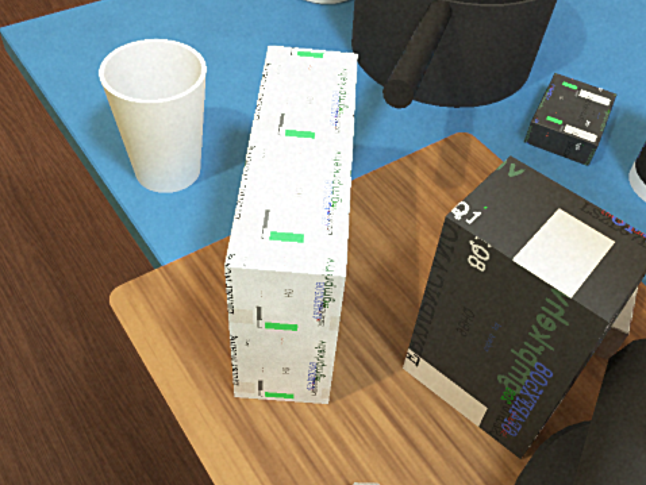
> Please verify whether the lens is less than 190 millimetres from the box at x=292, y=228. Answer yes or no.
No
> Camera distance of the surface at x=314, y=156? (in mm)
419 millimetres
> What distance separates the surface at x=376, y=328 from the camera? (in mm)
514 millimetres
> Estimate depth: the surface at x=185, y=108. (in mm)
519 millimetres
